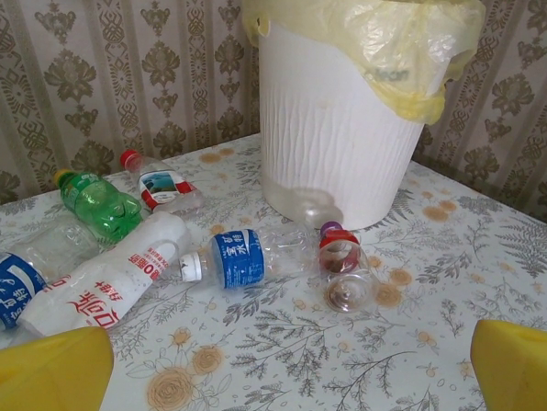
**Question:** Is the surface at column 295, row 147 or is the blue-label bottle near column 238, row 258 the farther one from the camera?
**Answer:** The surface at column 295, row 147 is further away.

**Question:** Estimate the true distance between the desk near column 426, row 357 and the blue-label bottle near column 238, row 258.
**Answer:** My estimate is 0.222 m.

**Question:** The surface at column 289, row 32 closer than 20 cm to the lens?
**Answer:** No.

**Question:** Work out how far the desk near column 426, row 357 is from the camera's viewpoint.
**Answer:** Around 0.363 m.

